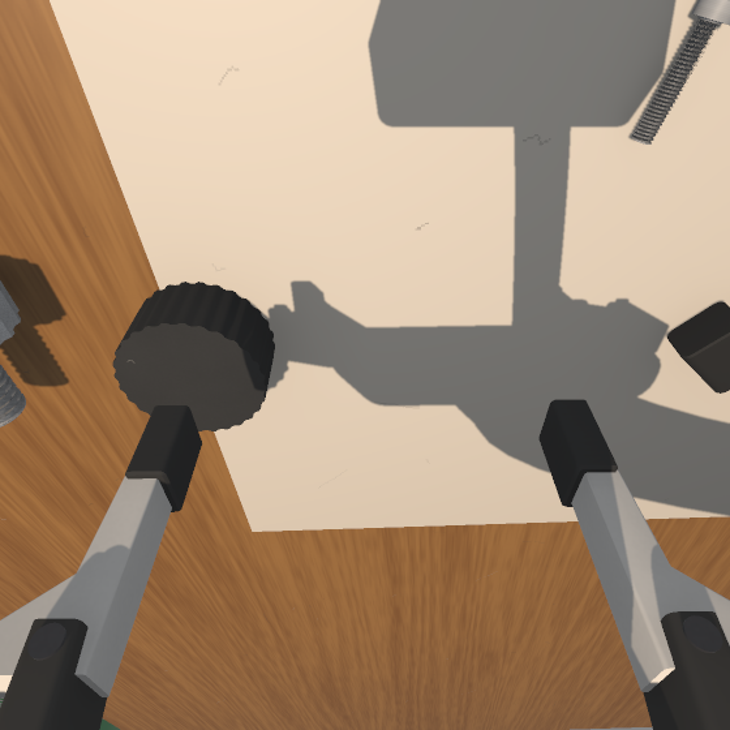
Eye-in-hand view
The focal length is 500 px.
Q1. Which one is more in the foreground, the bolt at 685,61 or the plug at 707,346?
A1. bolt

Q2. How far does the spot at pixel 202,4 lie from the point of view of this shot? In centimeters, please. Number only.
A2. 12.3

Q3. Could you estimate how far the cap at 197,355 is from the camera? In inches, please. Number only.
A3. 6.6

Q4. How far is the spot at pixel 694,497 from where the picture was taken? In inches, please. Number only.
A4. 10.6

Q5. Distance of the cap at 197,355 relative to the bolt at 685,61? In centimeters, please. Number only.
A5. 16.3

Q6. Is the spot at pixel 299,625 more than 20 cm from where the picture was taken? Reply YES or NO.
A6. YES.

